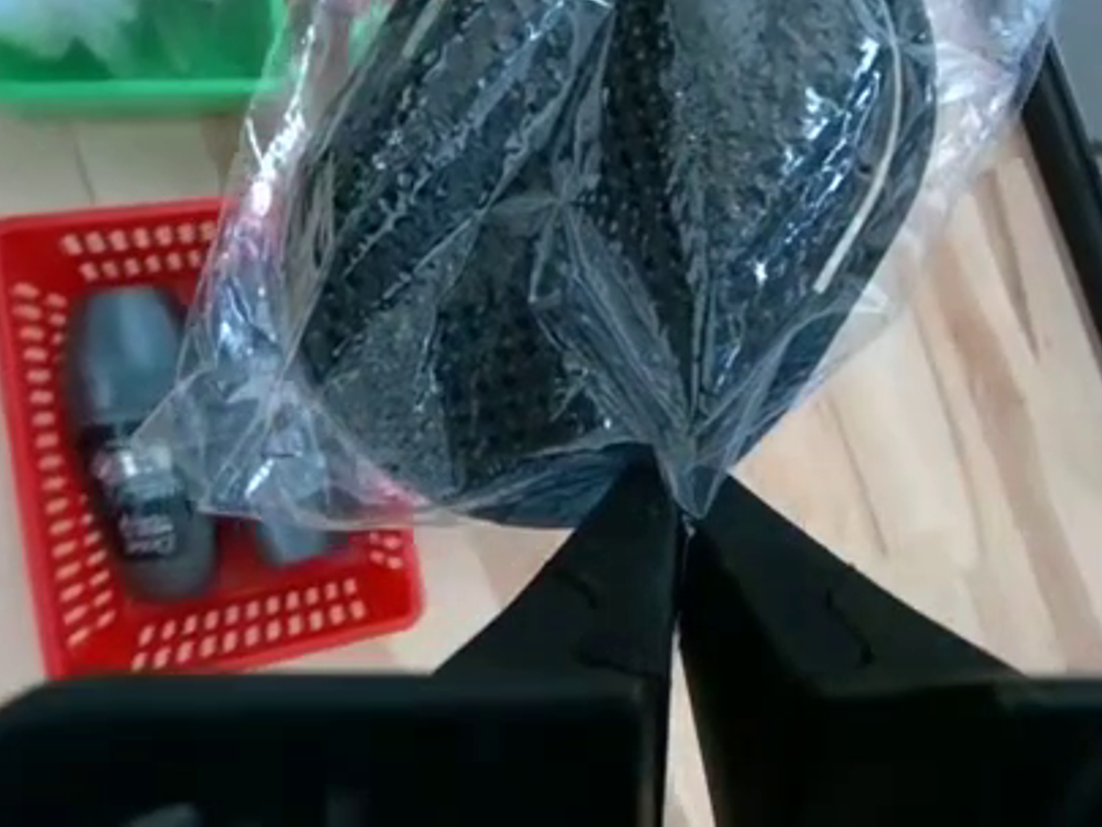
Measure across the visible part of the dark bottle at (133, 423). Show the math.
True size ≈ 10.7 cm
Edge pixels: (113, 289), (161, 598)
Size in the image = √((161 - 113)² + (598 - 289)²) = 313 px
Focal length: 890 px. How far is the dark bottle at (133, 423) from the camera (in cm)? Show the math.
Distance from the camera = focal length · true size / size in the image = 890 · 10.7 / 313 = 30.4 cm
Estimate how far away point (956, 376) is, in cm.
45.1
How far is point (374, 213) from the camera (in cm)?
10.8
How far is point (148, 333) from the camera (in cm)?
29.3
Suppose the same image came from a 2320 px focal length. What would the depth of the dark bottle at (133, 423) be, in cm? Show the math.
Distance from the camera = focal length · true size / size in the image = 2320 · 10.7 / 313 = 79.3 cm
